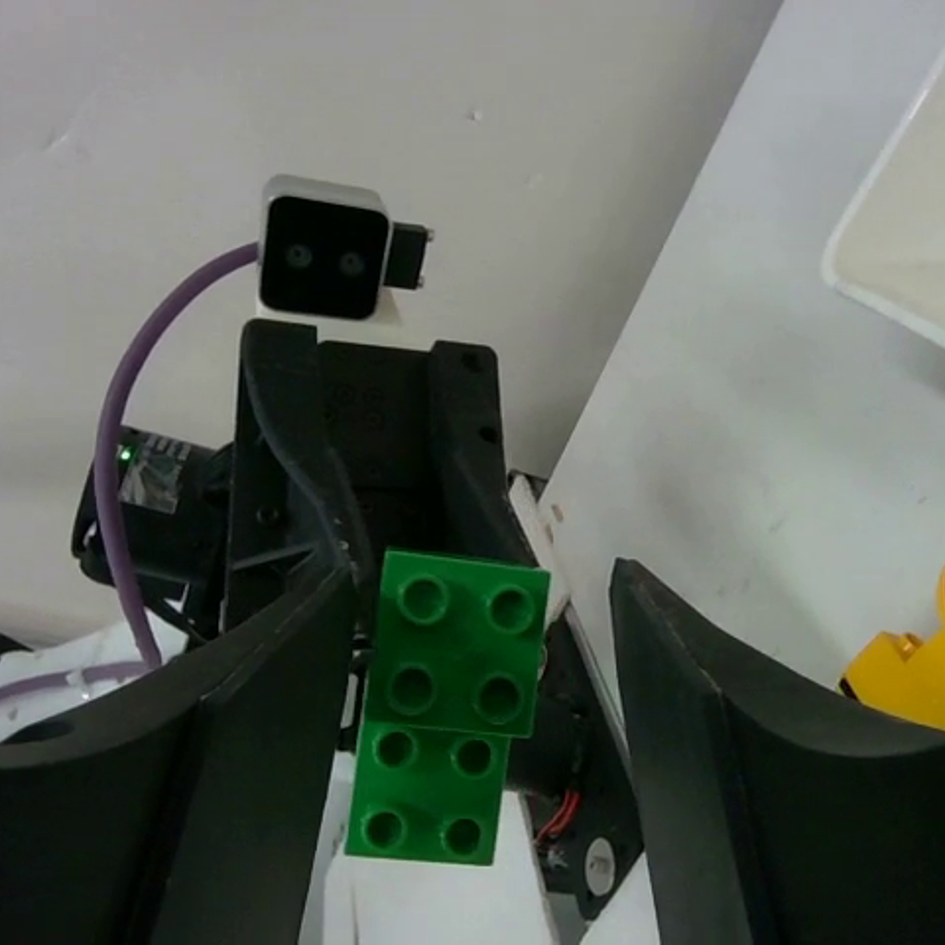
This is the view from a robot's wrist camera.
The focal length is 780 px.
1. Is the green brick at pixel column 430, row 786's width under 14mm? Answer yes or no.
no
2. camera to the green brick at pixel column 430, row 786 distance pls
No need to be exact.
About 146mm.
